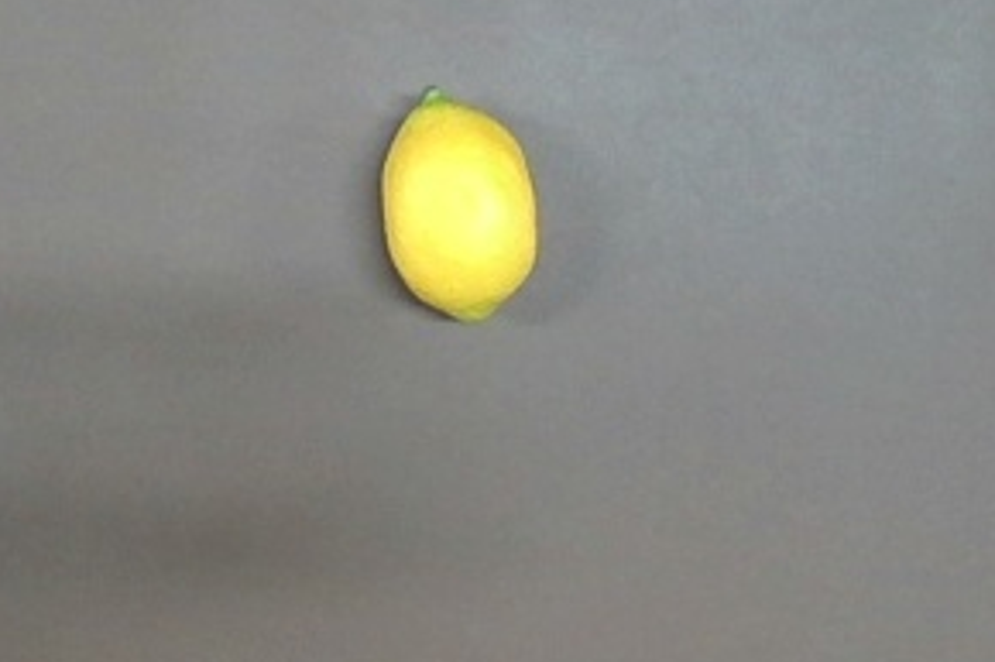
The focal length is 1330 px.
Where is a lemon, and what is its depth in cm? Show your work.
Location: (454, 173)
Edges: (448, 96), (469, 321)
Apparent span = √((469 - 448)² + (321 - 96)²) = 226 px
Real span ≈ 9.0 cm
Depth = focal length · real span / apparent span = 1330 · 9.0 / 226 = 53.0 cm
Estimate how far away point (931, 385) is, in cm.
56.9
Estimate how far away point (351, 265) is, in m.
0.569
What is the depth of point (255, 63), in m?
0.557
